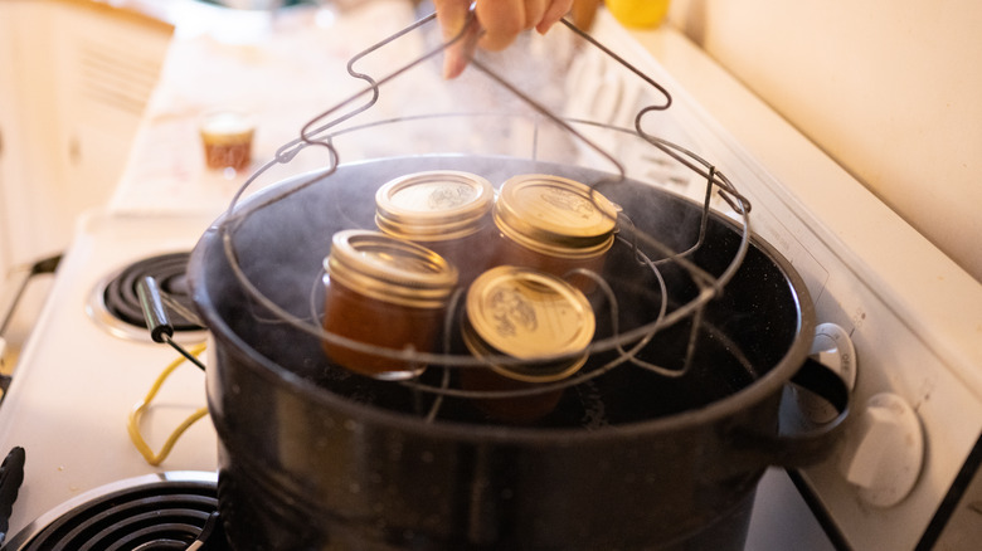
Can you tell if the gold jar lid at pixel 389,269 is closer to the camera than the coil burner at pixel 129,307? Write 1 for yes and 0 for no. 1
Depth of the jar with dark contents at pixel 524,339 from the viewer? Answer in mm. Close to 650 millimeters.
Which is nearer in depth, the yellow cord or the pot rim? The pot rim is nearer the lens.
